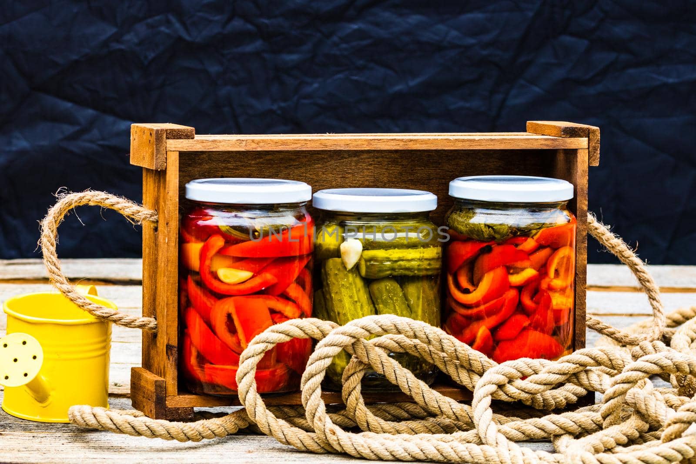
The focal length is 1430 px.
<question>Give an estimate of the distance between the wooden crate near 322,170 and the spot at 279,371. Measure in cm.</question>
<answer>~17.0 cm</answer>
<question>Kindly provide the distance between the spot at 547,323 and the jar of pickled red bell pepper near 243,279. Measure in cm.</question>
<answer>~20.9 cm</answer>
<question>Can you tell how far the white metal jar lid near 249,191 is from the camera? Measure in cm.</question>
<answer>About 92.8 cm from the camera.</answer>
<question>How far are the spot at 387,177 and the white metal jar lid near 249,191 from each other? Measure in cm.</question>
<answer>Best guess: 15.5 cm.</answer>
<question>Camera-to-wooden crate range? Measure in cm.</question>
<answer>104.0 cm, roughly.</answer>
<question>From this vantage point, how far off is the jar of pickled red bell pepper near 243,279? Measure in cm.</question>
<answer>It's 92.5 cm away.</answer>
<question>Estimate how far from the lens the spot at 547,323 is. Measure in cm.</question>
<answer>Close to 96.8 cm.</answer>
